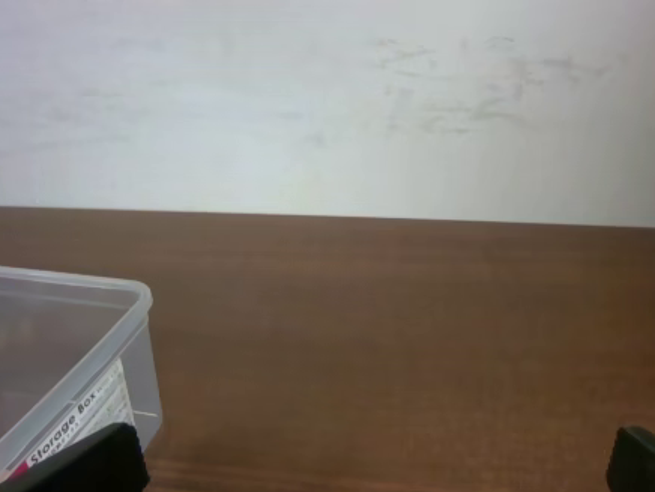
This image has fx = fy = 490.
Give me the side offset to the white label, measured from the fingertips.
Answer: 13.5 cm left, more or less.
Give me the depth of the white label.
Answer: It's roughly 24.2 cm from the lens.
